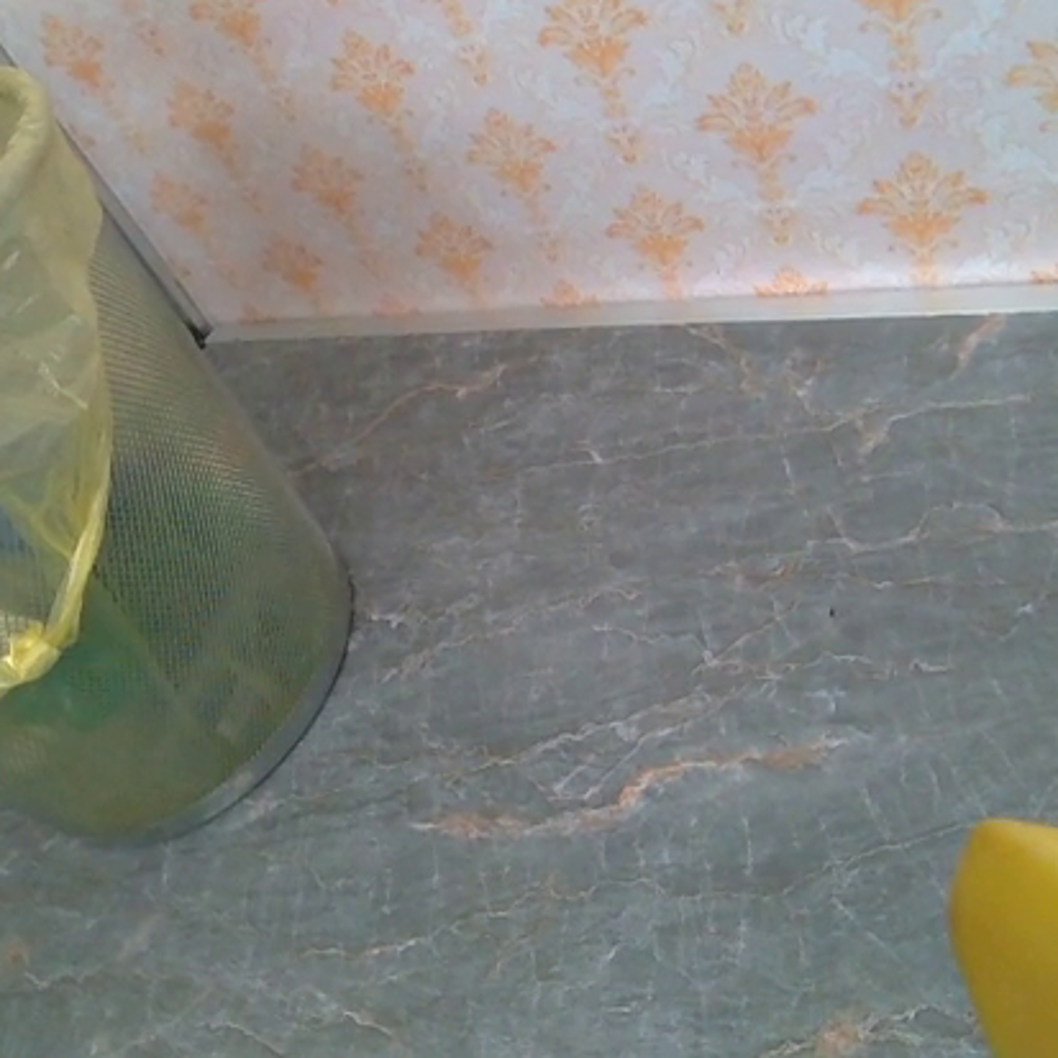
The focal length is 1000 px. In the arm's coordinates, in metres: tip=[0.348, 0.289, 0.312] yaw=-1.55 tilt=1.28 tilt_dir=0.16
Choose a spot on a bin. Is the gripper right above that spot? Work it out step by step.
Bin: pixel (195, 577)
Where the gripper would land: below the picture
Gap right in the picture ≈ -0.180 m
Gap up in the picture ≈ 0.216 m
Picture right, in the arm's axes = (cos(yaw), sin(yaw)) = (cos(-1.55), sin(-1.55)) = (0.021, -1.000)
Picture up, in the arm's axes = (-sin(yaw), cos(yaw)) = (1.000, 0.021)
Move = gap right × picture right + gap up × picture up = -0.180 × (0.021, -1.000) + 0.216 × (1.000, 0.021) = (0.212, 0.185) m
New position = tip + move = (0.348, 0.289) + (0.212, 0.185) = (0.560, 0.474) m
Length of the move = √(0.212² + 0.185²) = 0.281 m
Lined up (within 0.02 m)? 0.281 ≥ 0.02, so no
